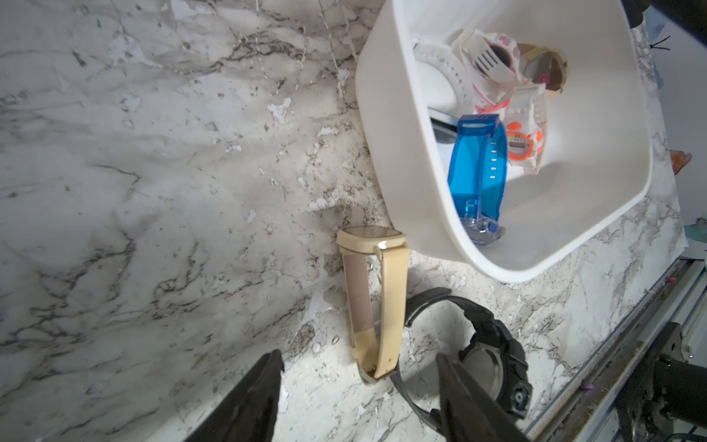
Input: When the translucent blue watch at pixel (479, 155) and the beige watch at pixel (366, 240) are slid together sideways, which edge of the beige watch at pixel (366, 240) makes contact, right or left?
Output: Right
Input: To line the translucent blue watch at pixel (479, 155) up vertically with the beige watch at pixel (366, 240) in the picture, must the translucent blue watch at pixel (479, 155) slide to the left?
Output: Yes
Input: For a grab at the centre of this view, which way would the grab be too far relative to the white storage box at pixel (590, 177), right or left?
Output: Left
